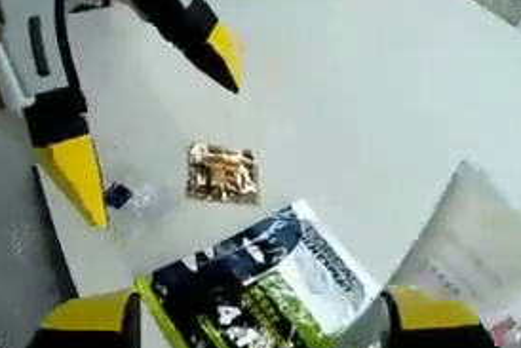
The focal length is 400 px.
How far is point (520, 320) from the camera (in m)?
0.116
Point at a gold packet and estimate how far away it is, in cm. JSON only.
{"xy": [223, 172], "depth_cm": 35.8}
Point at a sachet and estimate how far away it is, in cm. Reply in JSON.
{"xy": [251, 309], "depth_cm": 25.8}
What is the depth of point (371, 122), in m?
0.464
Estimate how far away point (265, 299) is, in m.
0.265
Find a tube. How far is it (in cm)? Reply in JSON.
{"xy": [476, 242], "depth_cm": 13.0}
